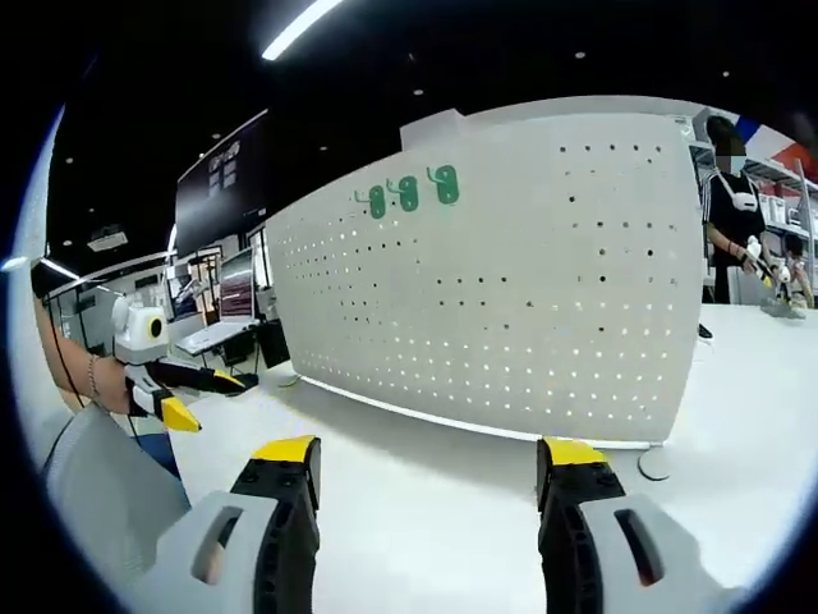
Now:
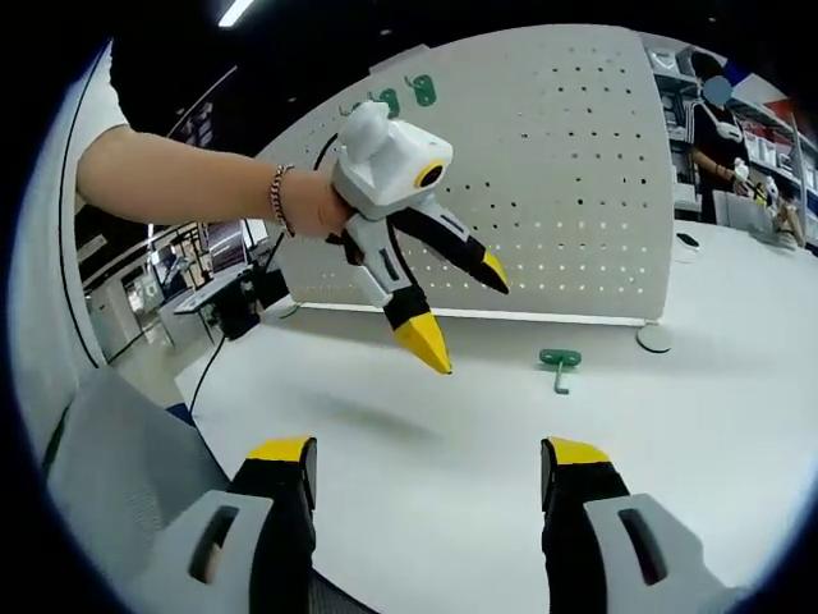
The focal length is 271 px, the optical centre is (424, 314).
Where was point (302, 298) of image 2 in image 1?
[302, 371]
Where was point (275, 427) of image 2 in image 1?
hidden
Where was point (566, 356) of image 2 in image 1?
hidden
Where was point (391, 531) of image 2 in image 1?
out of view
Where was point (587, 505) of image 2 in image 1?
on the gripper
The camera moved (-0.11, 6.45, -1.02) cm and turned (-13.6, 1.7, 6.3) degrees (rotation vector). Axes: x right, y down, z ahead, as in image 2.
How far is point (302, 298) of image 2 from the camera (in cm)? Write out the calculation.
In image 1: (302, 371)
Lens distortion: too large to triangulate
Estimated depth ≈ 58.5 cm
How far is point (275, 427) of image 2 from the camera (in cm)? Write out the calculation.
In image 1: hidden, so can't triangulate
Estimated depth ≈ 26.1 cm
